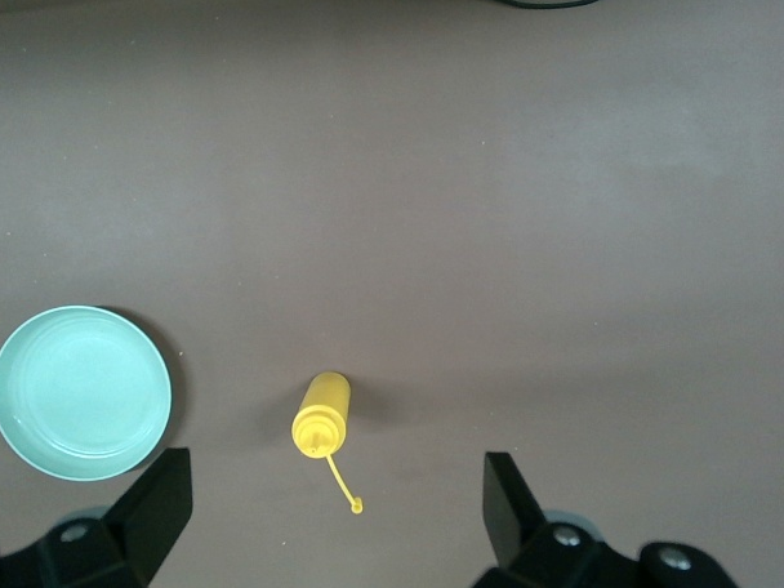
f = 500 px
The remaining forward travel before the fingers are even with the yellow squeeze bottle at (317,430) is 256 mm.
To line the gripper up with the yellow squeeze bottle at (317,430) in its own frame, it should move 36 mm left and 99 mm down.
